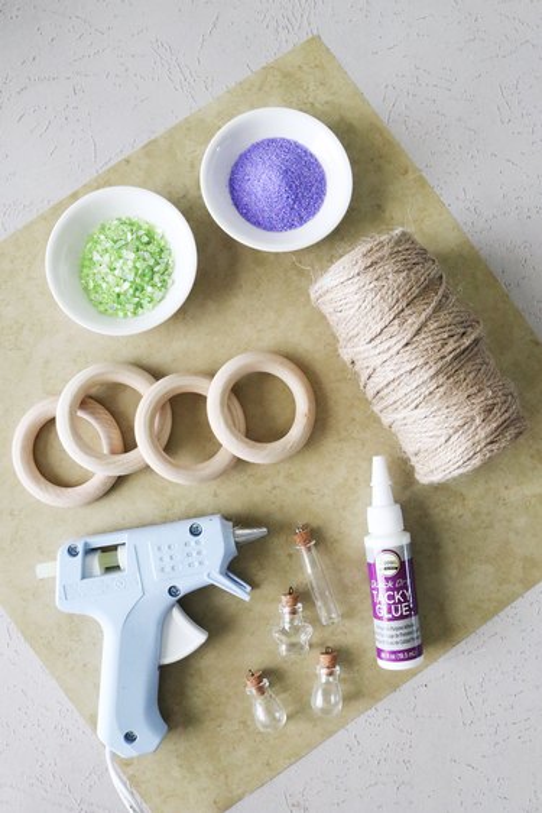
* **the spool of twine z distance from camera:** 0.585 metres
* **depth to the glue bottle seen at (390, 577):** 0.615 metres
* **the white ceramic bowl seen at (77, 240) distance from lens:** 0.628 metres
